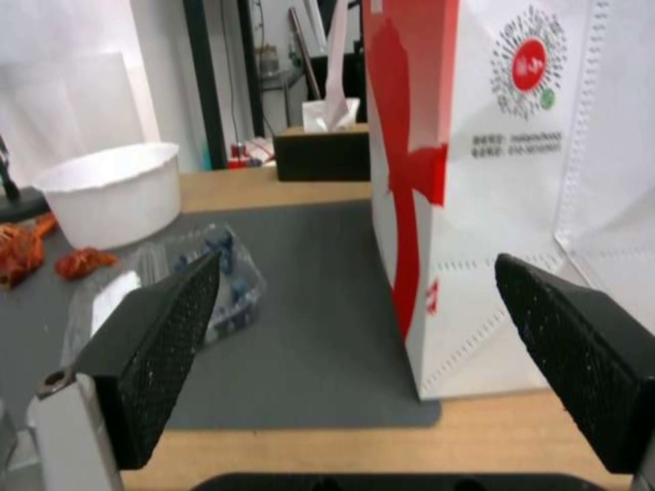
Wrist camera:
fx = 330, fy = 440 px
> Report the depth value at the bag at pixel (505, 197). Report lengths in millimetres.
198 millimetres
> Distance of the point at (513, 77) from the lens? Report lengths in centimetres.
18 centimetres
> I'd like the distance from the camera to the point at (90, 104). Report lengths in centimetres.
76 centimetres
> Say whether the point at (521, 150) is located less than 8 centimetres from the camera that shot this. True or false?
false
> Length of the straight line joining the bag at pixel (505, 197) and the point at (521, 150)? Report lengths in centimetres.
2 centimetres
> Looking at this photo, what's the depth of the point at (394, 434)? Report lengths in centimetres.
25 centimetres
